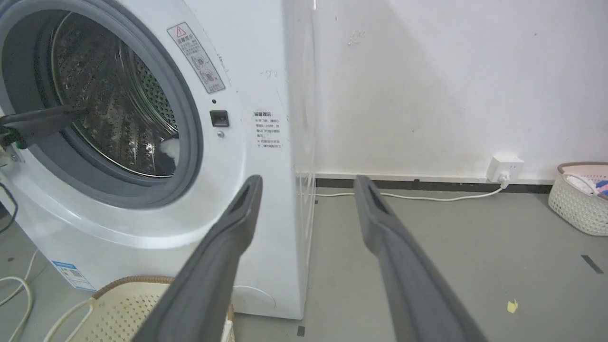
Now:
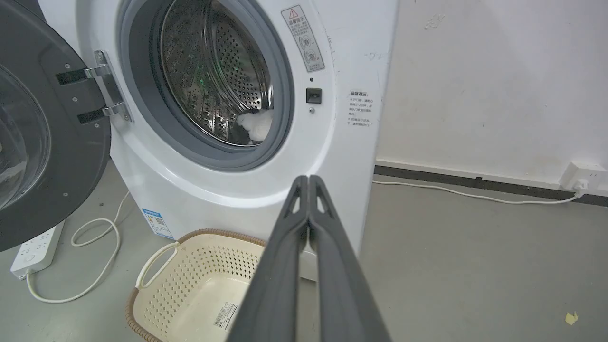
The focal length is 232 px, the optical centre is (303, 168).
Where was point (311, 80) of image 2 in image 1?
[214, 101]
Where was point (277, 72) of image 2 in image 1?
[175, 96]
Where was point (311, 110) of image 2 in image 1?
[220, 134]
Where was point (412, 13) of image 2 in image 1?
[334, 31]
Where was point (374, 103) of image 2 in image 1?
[281, 123]
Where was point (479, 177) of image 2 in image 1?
[416, 180]
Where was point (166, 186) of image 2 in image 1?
[74, 233]
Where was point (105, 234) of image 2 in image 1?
[14, 296]
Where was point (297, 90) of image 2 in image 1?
[201, 113]
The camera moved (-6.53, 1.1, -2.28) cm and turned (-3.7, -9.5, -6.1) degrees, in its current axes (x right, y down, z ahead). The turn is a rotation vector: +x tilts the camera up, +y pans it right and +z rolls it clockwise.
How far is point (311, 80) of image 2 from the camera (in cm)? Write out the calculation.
Match in image 1: (214, 101)
Lens distortion: small
With the camera's turn undone = (214, 101) rotated by (3.7, 9.5, 6.1) degrees = (262, 81)
Parallax in x = 262 - 311 = -49 px
Pixels from centre = 262 - 303 = -41 px
Depth = (focal length × move right - pixels from centre × move ahead) / parallax = (232 × (-6.53) - (-41) × (-2.28)) / (-49) = (-1514.96 - 93.48) / (-49) = -1608.44 / (-49) = 32.8 cm
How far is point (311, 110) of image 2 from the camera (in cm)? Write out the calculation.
Match in image 1: (220, 134)
Lens distortion: small
With the camera's turn undone = (220, 134) rotated by (3.7, 9.5, 6.1) degrees = (265, 114)
Parallax in x = 265 - 311 = -46 px
Pixels from centre = 265 - 303 = -38 px
Depth = (focal length × move right - pixels from centre × move ahead) / parallax = (232 × (-6.53) - (-38) × (-2.28)) / (-46) = (-1514.96 - 86.64) / (-46) = -1601.6 / (-46) = 34.8 cm
